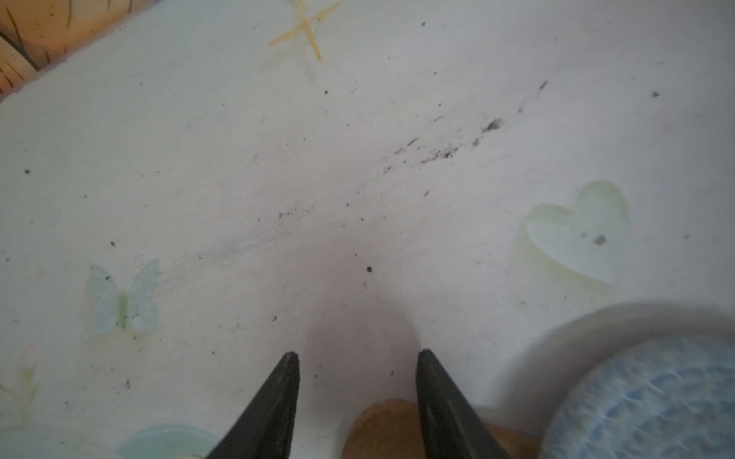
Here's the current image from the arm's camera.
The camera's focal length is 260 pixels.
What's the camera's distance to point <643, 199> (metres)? 0.089m
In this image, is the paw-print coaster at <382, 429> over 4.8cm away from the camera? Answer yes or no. Yes
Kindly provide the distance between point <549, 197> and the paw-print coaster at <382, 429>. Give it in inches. 4.0in
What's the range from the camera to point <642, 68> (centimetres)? 9.2cm
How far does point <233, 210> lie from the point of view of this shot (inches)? 4.5in
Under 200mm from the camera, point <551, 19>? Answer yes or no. Yes
